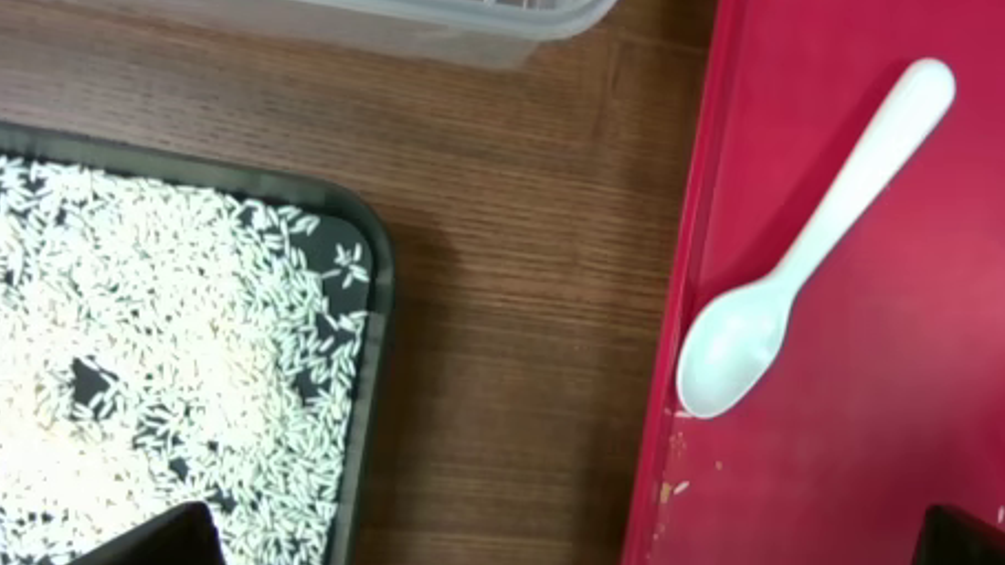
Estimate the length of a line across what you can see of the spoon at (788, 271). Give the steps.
Actual span ≈ 15.8 cm
Edge pixels: (682, 404), (949, 71)
Span in pixels = √((949 − 682)² + (404 − 71)²) = 427 px
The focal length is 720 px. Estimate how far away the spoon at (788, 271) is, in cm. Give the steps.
Depth = focal length × actual span ÷ span in pixels = 720 × 15.8 ÷ 427 = 26.6 cm
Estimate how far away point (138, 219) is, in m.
0.22
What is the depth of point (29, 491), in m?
0.22
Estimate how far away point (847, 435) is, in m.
0.28
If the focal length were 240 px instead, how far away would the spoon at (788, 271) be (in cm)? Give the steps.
Depth = focal length × actual span ÷ span in pixels = 240 × 15.8 ÷ 427 = 8.9 cm
